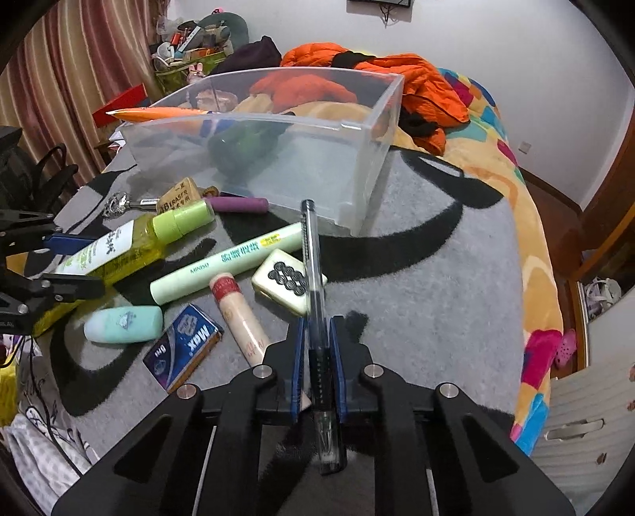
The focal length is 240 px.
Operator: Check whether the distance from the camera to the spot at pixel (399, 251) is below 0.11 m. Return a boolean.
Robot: False
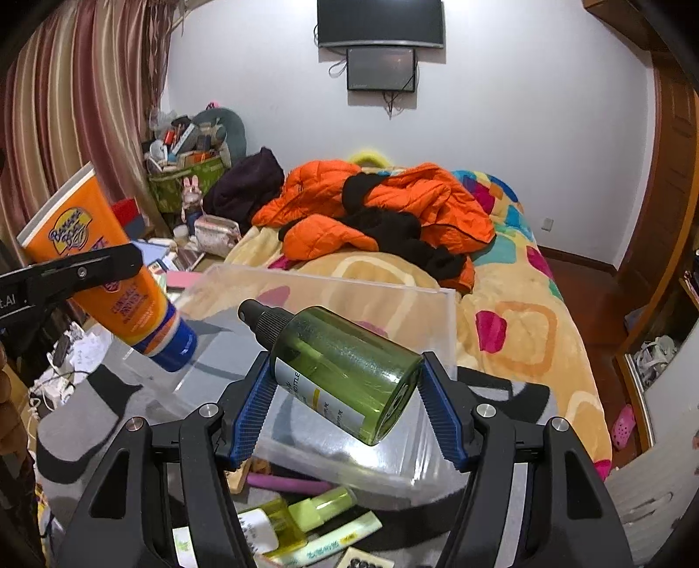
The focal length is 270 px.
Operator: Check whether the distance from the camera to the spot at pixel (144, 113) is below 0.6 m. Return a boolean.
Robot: False
